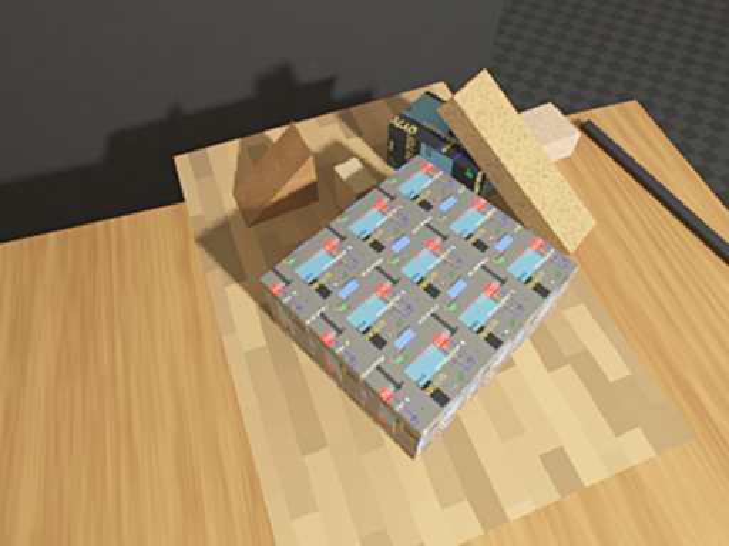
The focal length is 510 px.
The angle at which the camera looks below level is 59 degrees.
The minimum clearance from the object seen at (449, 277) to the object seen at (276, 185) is 7.2 cm.
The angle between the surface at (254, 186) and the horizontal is 40 degrees.
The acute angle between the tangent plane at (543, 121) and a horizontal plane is 0 degrees.
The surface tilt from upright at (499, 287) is 90 degrees.
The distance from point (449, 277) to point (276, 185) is 18.9 cm.
